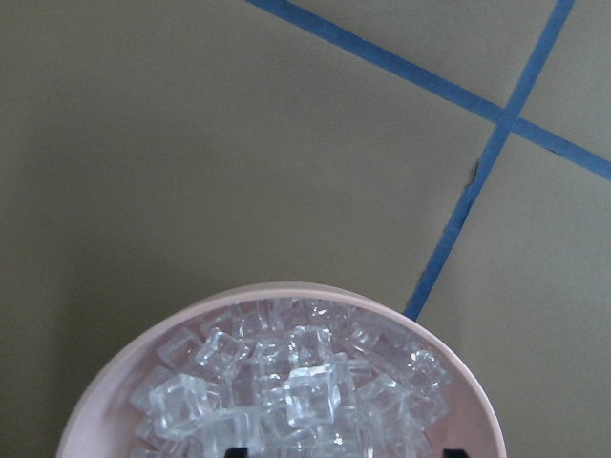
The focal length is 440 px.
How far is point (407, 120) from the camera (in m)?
0.269
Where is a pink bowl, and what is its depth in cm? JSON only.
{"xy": [102, 422], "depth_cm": 21.5}
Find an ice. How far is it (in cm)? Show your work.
Location: (179, 401)
Edges: (175, 376), (186, 436)
Size in the image = √((186 - 175)² + (436 - 376)²) = 61 px
True size ≈ 3.0 cm
Distance = focal length × true size / size in the image = 440 × 3.0 / 61 = 21.6 cm
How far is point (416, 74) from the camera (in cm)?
26.5
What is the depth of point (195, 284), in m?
0.277
